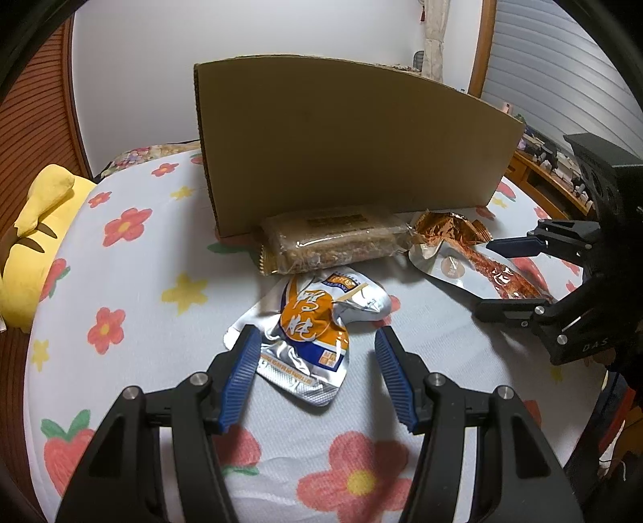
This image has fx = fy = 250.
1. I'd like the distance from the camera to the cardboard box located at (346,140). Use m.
The cardboard box located at (346,140) sits about 0.140 meters away.
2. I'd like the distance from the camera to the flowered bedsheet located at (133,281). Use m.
The flowered bedsheet located at (133,281) sits about 0.137 meters away.
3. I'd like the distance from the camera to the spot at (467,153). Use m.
The spot at (467,153) sits about 0.174 meters away.
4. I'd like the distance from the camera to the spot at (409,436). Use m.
The spot at (409,436) sits about 0.095 meters away.
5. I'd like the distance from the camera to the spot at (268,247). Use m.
The spot at (268,247) sits about 0.146 meters away.
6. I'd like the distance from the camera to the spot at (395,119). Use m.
The spot at (395,119) sits about 0.135 meters away.
